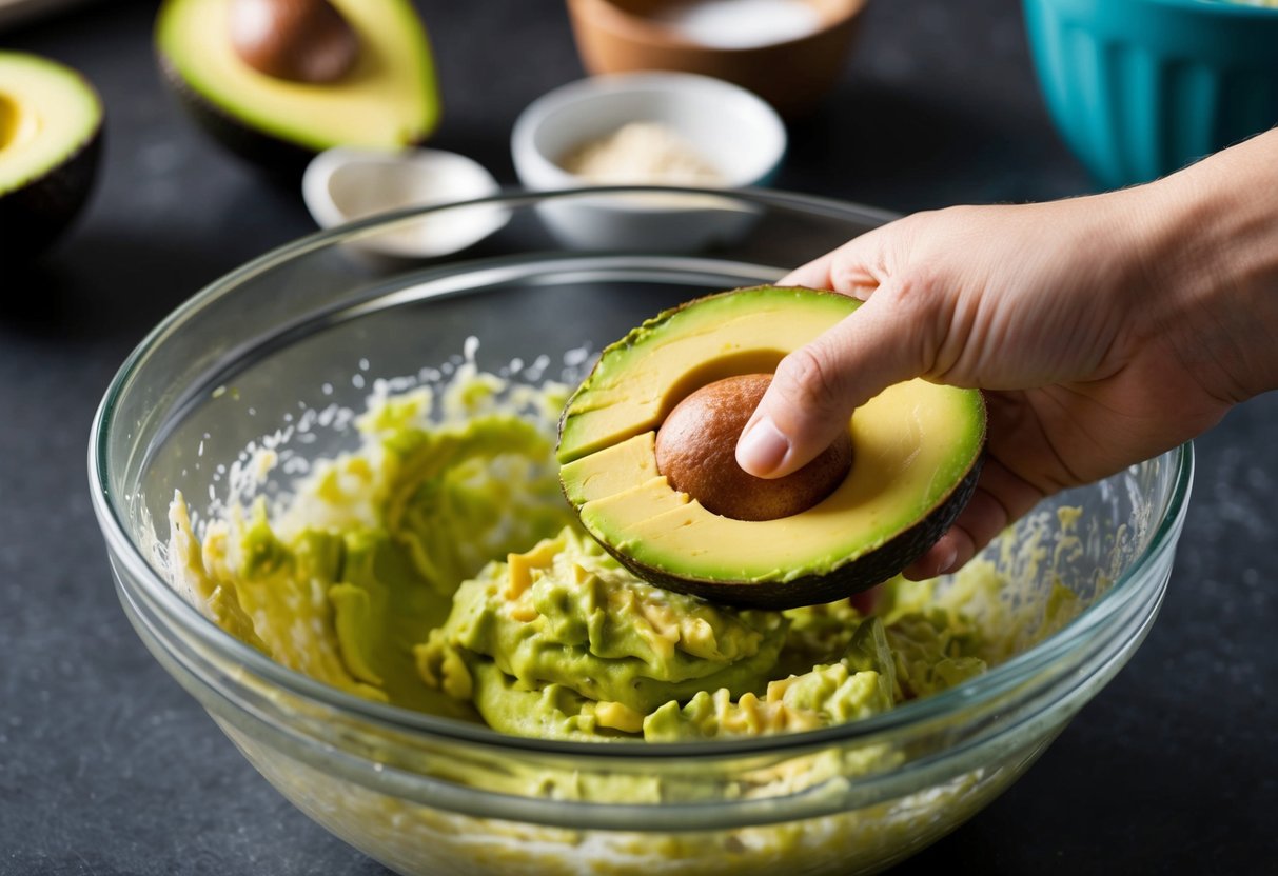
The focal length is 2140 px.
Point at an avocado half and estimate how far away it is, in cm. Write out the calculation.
Position in the image: (795, 546)
Edges: (562, 427), (971, 493)
Apparent span = √((971 - 562)² + (493 - 427)²) = 414 px
Actual span ≈ 9.7 cm
Distance = focal length × actual span / apparent span = 2140 × 9.7 / 414 = 50.1 cm
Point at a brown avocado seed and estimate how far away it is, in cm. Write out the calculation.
Position in the image: (715, 456)
Edges: (662, 423), (831, 492)
Apparent span = √((831 - 662)² + (492 - 423)²) = 183 px
Actual span ≈ 4.3 cm
Distance = focal length × actual span / apparent span = 2140 × 4.3 / 183 = 50.3 cm
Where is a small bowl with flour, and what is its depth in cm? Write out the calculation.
Position in the image: (647, 157)
Edges: (514, 162), (785, 150)
Apparent span = √((785 - 514)² + (162 - 150)²) = 271 px
Actual span ≈ 10.1 cm
Distance = focal length × actual span / apparent span = 2140 × 10.1 / 271 = 79.8 cm
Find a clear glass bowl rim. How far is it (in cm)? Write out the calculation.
Position in the image: (587, 751)
Edges: (89, 460), (1123, 605)
Apparent span = √((1123 - 89)² + (605 - 460)²) = 1044 px
Actual span ≈ 22.9 cm
Distance = focal length × actual span / apparent span = 2140 × 22.9 / 1044 = 46.9 cm
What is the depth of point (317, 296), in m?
0.604
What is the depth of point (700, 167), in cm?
79.1
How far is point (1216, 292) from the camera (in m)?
0.513
